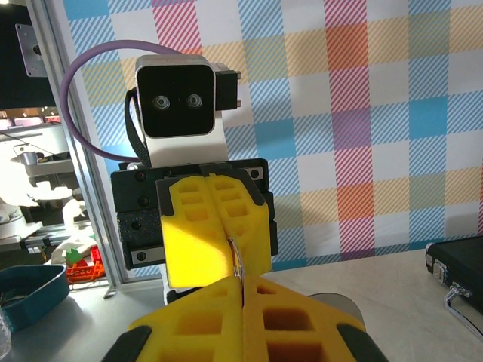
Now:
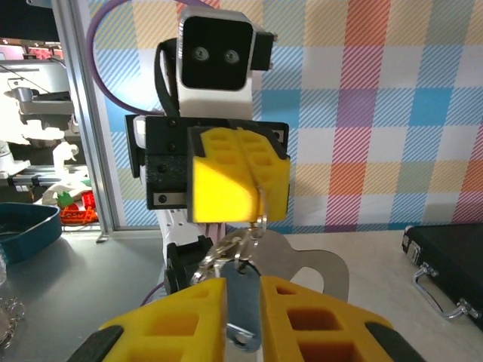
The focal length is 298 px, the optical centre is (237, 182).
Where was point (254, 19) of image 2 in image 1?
[237, 59]
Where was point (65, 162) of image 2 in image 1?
[74, 219]
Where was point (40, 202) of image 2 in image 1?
[49, 262]
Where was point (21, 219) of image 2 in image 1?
[30, 282]
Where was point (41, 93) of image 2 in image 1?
[45, 155]
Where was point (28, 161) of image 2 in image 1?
[40, 222]
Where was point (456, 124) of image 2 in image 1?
[460, 131]
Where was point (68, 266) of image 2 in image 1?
[76, 326]
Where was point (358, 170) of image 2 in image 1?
[365, 191]
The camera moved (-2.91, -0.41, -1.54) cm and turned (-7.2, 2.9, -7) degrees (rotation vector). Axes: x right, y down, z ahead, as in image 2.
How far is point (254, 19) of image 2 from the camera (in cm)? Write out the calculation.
Match in image 1: (237, 59)
Lens distortion: small
With the camera's turn undone = (237, 59) rotated by (7.2, -2.9, 7) degrees = (240, 13)
Disparity in x = 240 - 254 = -14 px
Pixels from centre = 240 - 237 = 3 px
Depth = (focal length · move right - pixels from centre · move ahead) / disparity = (298 · (-2.91) - 3 · (-1.54)) / (-14) = (-867.18 - (-4.62)) / (-14) = -862.56 / (-14) = 61.6 cm
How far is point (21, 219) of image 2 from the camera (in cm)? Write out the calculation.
Match in image 1: (30, 282)
Lens distortion: small
With the camera's turn undone = (30, 282) rotated by (7.2, -2.9, 7) degrees = (5, 218)
Disparity in x = 5 - 21 = -16 px
Pixels from centre = 5 - 237 = -232 px
Depth = (focal length · move right - pixels from centre · move ahead) / disparity = (298 · (-2.91) - (-232) · (-1.54)) / (-16) = (-867.18 - 357.28) / (-16) = -1224.46 / (-16) = 76.5 cm
